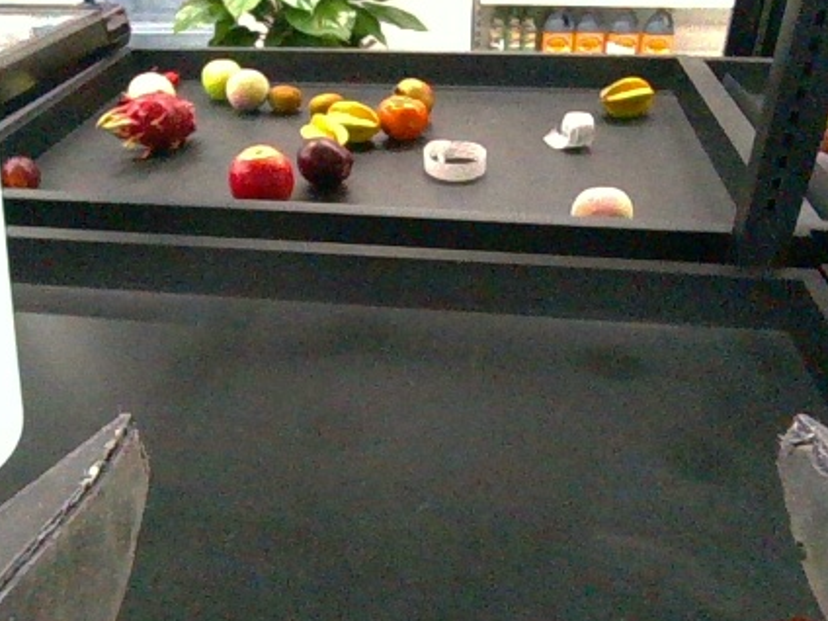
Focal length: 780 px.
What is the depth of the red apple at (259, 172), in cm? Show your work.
Actual size: about 9.1 cm
Edge pixels: (229, 172), (293, 172)
Size in pixels = 293 - 229 = 64 px
Depth = focal length * actual size / size in pixels = 780 * 9.1 / 64 = 110.9 cm
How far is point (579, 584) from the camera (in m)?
0.575
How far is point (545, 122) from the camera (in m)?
1.374
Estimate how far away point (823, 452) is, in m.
0.089
